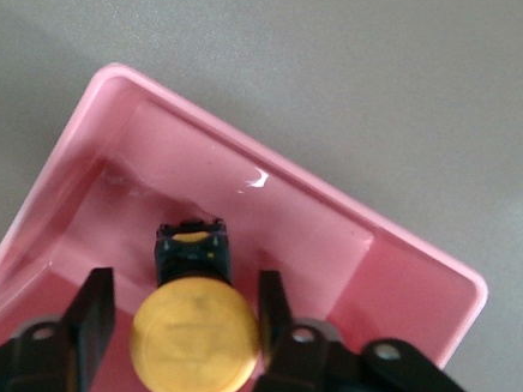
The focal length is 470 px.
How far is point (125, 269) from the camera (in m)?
0.210
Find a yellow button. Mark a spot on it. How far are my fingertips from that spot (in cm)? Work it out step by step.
Where the fingertips would meet: pixel (188, 296), depth ~ 16.4 cm
Yellow button: pixel (192, 339), depth ~ 13.4 cm
Forward = object depth - fingertip depth = 13.4 - 16.4 = -3.0 cm
Right of the fingertips ~ 0.3 cm
Down from the fingertips ~ 0.2 cm
Total distance = sqrt(forward**2 + right**2 + down**2) = sqrt((-3.0)**2 + 0.3**2 + 0.2**2) = 3.0 cm
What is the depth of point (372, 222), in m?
0.169
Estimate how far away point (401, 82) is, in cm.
21.3
